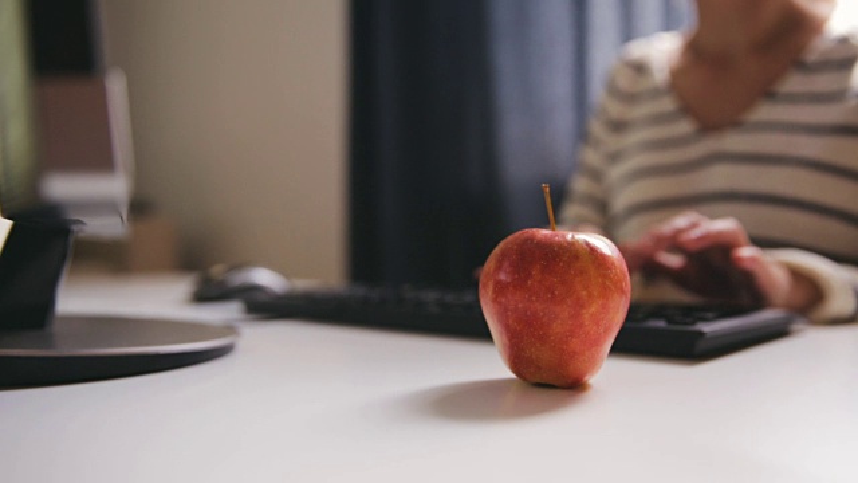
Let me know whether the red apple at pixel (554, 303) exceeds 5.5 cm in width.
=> Yes
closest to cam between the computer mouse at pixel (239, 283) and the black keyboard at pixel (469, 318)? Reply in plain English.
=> Of the computer mouse at pixel (239, 283) and the black keyboard at pixel (469, 318), the one in front from the camera's view is the black keyboard.
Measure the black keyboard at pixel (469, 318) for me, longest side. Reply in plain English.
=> At full length, the black keyboard at pixel (469, 318) measures close to 37.4 cm.
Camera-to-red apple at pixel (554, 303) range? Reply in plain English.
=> The red apple at pixel (554, 303) has a depth from the camera of 66.6 cm.
